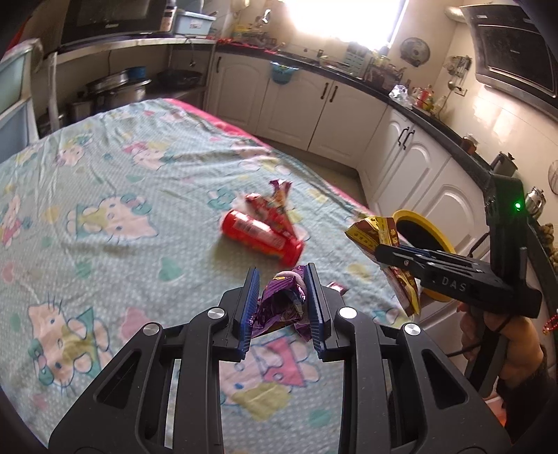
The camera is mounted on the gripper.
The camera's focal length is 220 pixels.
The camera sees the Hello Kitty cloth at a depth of 0.212 meters.
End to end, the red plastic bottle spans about 0.090 meters.
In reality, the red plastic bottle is 0.028 meters wide.
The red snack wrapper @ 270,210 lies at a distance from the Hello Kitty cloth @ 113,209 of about 0.202 meters.
